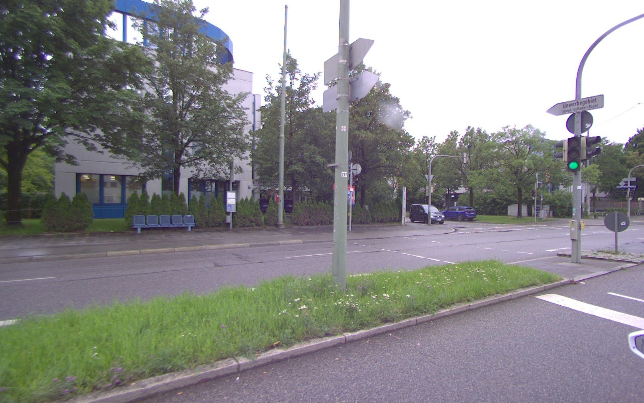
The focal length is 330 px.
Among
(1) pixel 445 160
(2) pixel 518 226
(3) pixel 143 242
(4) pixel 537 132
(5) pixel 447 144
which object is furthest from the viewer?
(5) pixel 447 144

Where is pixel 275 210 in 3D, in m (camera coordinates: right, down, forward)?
(-2.83, 0.35, 19.32)

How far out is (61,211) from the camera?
13.9m

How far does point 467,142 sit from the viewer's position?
42.8 metres

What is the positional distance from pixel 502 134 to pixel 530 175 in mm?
5173

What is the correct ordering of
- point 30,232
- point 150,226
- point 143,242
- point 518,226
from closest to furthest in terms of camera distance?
1. point 143,242
2. point 30,232
3. point 150,226
4. point 518,226

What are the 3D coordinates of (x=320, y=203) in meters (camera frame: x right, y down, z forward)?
(-0.28, -0.03, 20.93)

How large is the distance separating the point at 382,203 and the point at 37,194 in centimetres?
2219

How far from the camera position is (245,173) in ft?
89.0

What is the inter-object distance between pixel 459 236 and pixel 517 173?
24200 mm

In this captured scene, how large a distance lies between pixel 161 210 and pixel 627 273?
16.9m

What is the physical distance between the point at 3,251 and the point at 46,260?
6.85 feet

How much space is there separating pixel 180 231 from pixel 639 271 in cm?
1624

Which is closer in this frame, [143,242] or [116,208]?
[143,242]

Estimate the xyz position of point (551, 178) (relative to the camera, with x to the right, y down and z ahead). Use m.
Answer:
(24.23, -2.63, 35.27)

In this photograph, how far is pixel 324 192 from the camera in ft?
82.8

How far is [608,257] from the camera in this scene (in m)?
8.95

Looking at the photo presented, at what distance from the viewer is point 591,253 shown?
9.45 metres

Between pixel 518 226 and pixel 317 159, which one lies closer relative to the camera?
pixel 317 159

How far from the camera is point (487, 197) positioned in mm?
50041

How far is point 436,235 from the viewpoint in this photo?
55.1 ft

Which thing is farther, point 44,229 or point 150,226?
point 150,226

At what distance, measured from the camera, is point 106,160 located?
2190 cm
